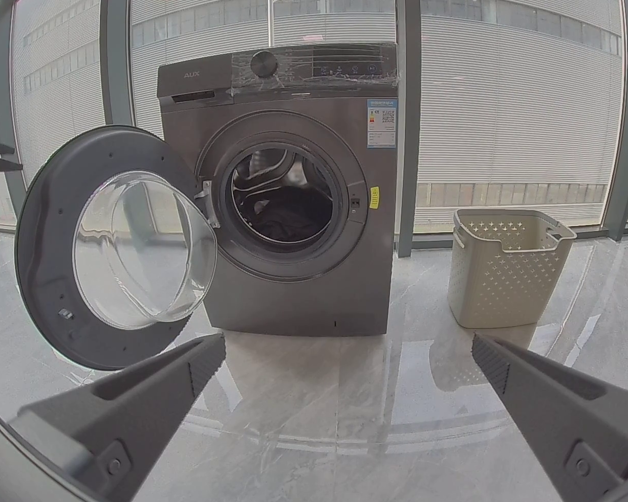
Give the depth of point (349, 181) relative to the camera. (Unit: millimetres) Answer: The camera is 608 mm from point (349, 181).
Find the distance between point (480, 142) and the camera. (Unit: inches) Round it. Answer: About 41 in from the camera.
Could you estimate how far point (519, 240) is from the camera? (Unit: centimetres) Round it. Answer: Looks like 84 cm.
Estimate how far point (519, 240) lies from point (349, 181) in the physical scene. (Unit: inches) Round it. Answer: 30 in
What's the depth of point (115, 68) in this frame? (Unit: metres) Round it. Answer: Roughly 1.00 m.
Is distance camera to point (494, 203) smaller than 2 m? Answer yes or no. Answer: Yes
